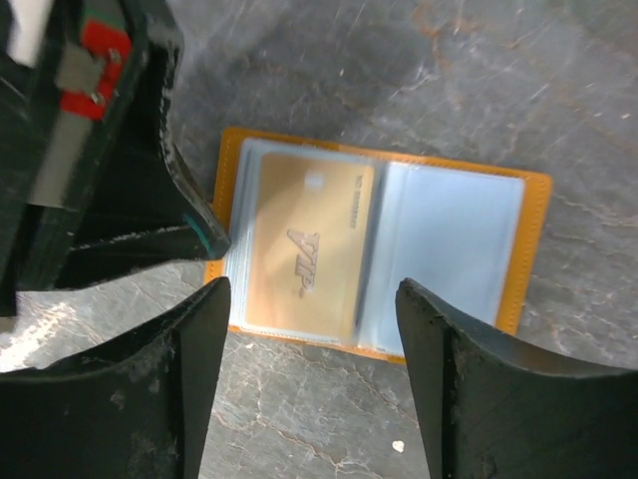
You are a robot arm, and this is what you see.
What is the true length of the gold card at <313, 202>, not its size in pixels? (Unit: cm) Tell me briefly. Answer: It's 8.9 centimetres long.
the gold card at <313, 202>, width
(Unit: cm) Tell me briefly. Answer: I'd estimate 5.7 centimetres.
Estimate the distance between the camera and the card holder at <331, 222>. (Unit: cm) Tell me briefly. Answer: Approximately 19.9 centimetres.
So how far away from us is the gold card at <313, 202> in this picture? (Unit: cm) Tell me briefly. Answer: Estimated at 19.8 centimetres.
